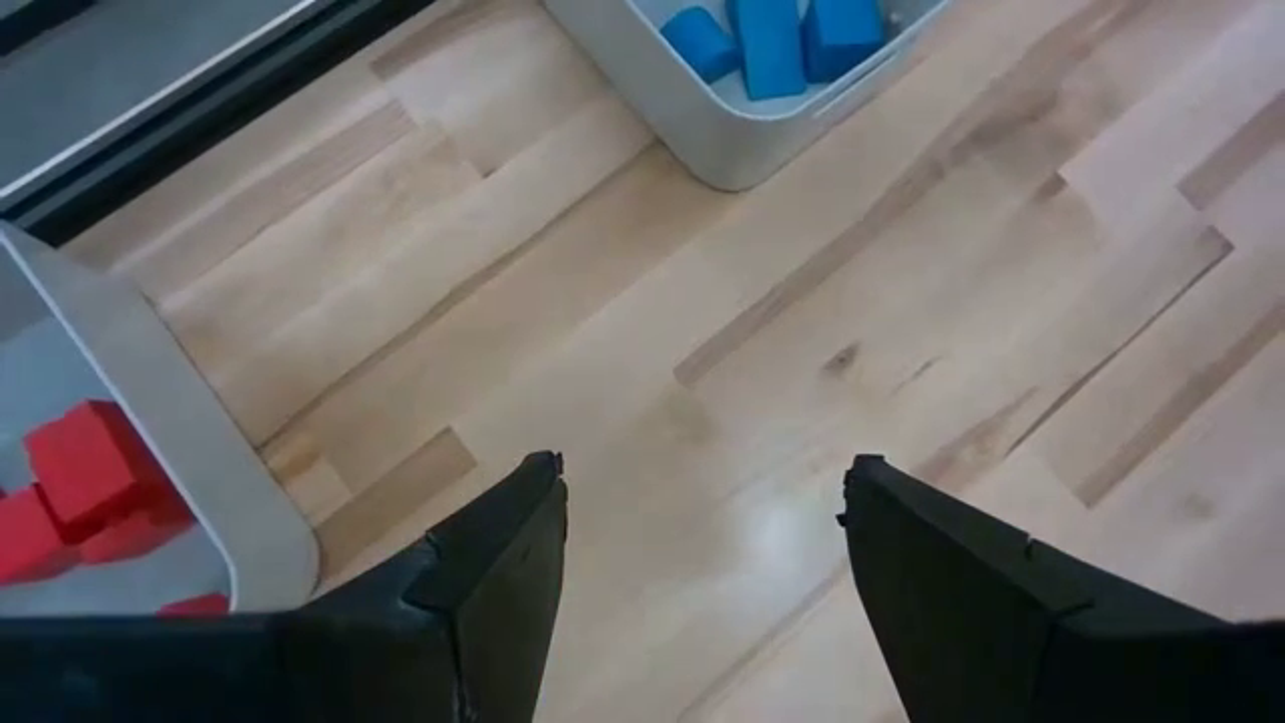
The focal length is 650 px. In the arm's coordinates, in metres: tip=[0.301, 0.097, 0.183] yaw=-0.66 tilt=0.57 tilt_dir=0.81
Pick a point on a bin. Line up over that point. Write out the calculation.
Bin: pixel (753, 141)
Spot straight below the gripper: (647, 501)
Offset right in the picture ≈ 0.040 m
Offset up in the picture ≈ 0.141 m
Picture right, in the arm's axes = (cos(yaw), sin(yaw)) = (cos(-0.66), sin(-0.66)) = (0.790, -0.613)
Picture up, in the arm's axes = (-sin(yaw), cos(yaw)) = (0.613, 0.790)
Move = offset right × picture right + offset up × picture up = 0.040 × (0.790, -0.613) + 0.141 × (0.613, 0.790) = (0.118, 0.087) m
New position = tip + move = (0.301, 0.097) + (0.118, 0.087) = (0.419, 0.184) m
Length of the move = √(0.118² + 0.087²) = 0.147 m
Already lined up (within 0.02 m)? 0.147 ≥ 0.02, so no
